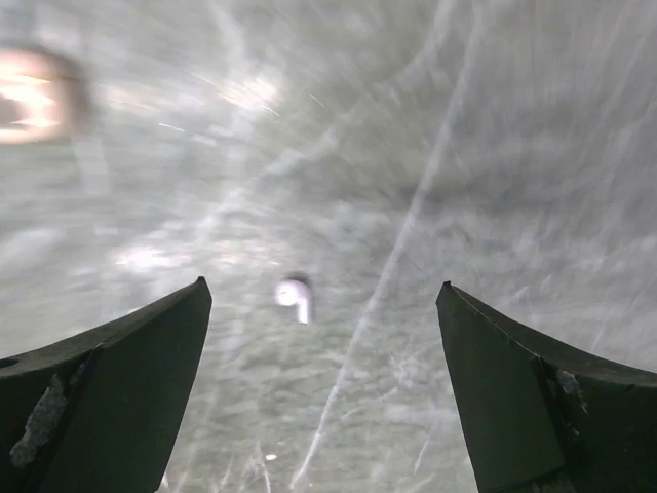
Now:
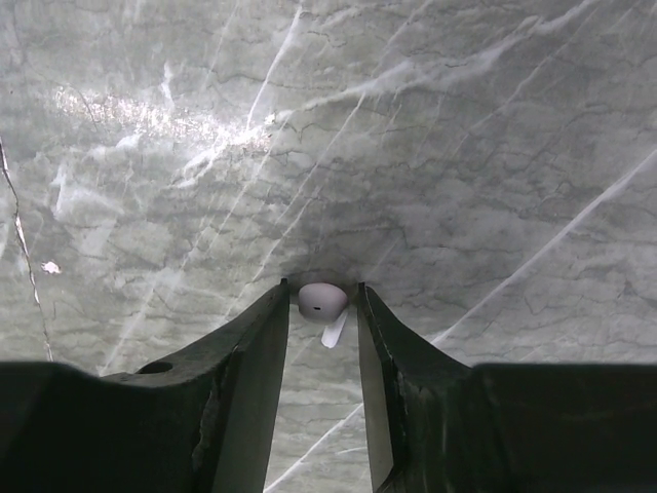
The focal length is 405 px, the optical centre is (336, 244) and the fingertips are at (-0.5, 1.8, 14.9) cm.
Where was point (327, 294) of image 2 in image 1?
[292, 285]
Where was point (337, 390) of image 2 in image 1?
[323, 361]
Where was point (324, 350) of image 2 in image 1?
[305, 329]
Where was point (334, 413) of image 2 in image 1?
[328, 381]
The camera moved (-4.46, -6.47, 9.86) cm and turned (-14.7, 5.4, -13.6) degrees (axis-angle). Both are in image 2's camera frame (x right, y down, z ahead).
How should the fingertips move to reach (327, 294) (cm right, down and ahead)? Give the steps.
Match in image 1: (292, 285)
Lens distortion: small
Corrected for the turn = (292, 285) rotated by (14.7, -5.4, 13.6) degrees = (256, 165)
Shift in y = 165 − 294 = -129 px
Pixels from centre = 165 − 244 = -79 px
Depth = (focal length × move down − pixels from centre × move ahead) / shift = (405 × (-6.47) − (-79) × 9.86) / (-129) = (-2620.35 − (-778.94)) / (-129) = -1841.41 / (-129) = 14.3 cm
Right of the camera = (x − centre x) × depth / focal length = (327 − 336) × 14.3 / 405 = -0.3 cm
Down from the camera = (y − centre y) × depth / focal length = (294 − 244) × 14.3 / 405 = 1.8 cm
Offset = (right, down, depth) − fingertips = (-0.3, 1.8, 14.3) − (-0.5, 1.8, 14.9) = (0.2, 0.0, -0.6) cm
If I closed now, would that point be between the fingertips? yes
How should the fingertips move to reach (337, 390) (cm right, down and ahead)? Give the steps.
Match in image 1: (323, 361)
Lens distortion: small
Corrected for the turn = (323, 361) rotated by (14.7, -5.4, 13.6) degrees = (272, 245)
Shift in y = 245 − 390 = -145 px
Pixels from centre = 245 − 244 = 1 px
Depth = (focal length × move down − pixels from centre × move ahead) / shift = (405 × (-6.47) − 1 × 9.86) / (-145) = (-2620.35 − 9.86) / (-145) = -2630.21 / (-145) = 18.1 cm
Right of the camera = (x − centre x) × depth / focal length = (337 − 336) × 18.1 / 405 = 0.0 cm
Down from the camera = (y − centre y) × depth / focal length = (390 − 244) × 18.1 / 405 = 6.5 cm
Offset = (right, down, depth) − fingertips = (0.0, 6.5, 18.1) − (-0.5, 1.8, 14.9) = (0.5, 4.7, 3.2) cm
If I closed now, would that point be between the fingertips? no
